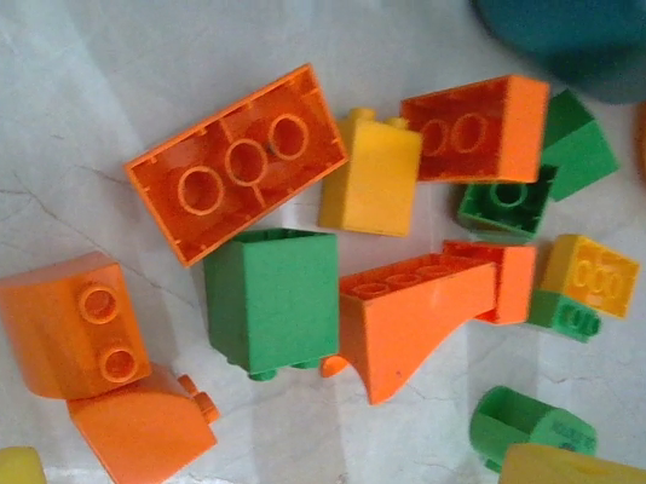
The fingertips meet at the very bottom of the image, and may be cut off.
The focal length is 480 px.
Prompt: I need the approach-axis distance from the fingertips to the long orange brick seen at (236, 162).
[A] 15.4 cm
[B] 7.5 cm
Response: B

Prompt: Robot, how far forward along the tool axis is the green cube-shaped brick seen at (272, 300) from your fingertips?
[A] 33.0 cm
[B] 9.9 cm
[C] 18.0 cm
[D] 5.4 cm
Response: D

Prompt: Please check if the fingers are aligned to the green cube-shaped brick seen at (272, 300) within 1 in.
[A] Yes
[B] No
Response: A

